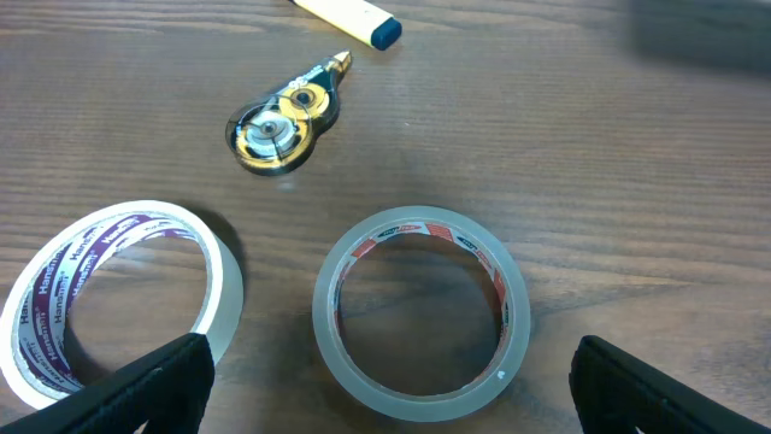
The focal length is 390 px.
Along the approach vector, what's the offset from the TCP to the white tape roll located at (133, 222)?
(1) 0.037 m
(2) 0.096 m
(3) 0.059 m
(2)

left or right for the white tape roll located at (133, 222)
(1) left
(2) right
(1)

